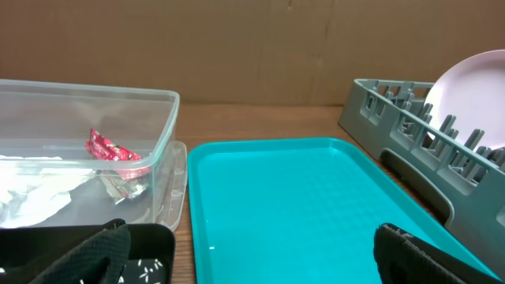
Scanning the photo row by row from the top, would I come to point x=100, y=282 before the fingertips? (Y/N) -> N
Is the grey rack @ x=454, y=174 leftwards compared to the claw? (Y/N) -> N
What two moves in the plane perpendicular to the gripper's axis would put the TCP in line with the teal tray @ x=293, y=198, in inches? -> right 2.2, down 6.0
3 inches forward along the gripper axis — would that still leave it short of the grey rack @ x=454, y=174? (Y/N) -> Y
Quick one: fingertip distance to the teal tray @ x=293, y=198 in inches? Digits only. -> 10.6
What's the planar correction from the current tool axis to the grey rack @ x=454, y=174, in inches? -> right 10.7, down 4.6
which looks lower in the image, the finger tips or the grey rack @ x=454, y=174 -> the finger tips
